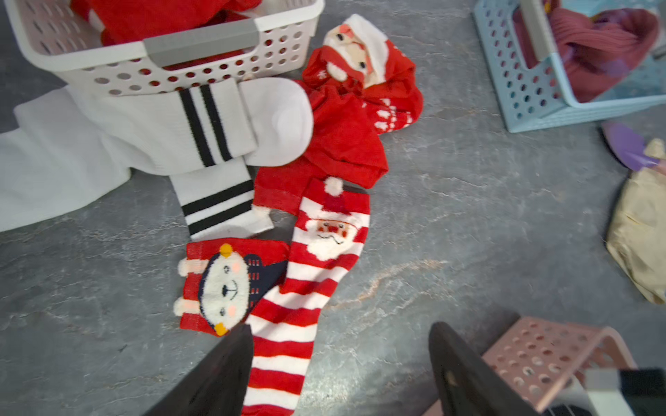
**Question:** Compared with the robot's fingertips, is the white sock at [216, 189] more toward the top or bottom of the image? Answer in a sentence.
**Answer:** The white sock at [216, 189] is nearer the top of the image than the robot's fingertips.

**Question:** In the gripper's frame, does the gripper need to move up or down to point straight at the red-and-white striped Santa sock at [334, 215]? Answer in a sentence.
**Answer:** You'd move down.

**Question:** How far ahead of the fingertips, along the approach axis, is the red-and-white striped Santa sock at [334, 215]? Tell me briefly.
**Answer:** 0.155 m along the approach axis.

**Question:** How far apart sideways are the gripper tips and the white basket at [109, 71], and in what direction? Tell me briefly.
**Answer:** For the white basket at [109, 71]: 0.165 m left.

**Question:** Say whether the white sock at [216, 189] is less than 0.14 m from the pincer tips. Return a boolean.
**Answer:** false

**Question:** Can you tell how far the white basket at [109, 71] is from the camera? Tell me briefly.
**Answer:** About 0.171 m.

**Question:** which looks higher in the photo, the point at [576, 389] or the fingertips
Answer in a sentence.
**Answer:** In the photo, the fingertips appear higher than the point at [576, 389].

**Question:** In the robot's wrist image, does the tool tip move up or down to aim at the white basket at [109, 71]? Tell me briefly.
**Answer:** Direction: up.

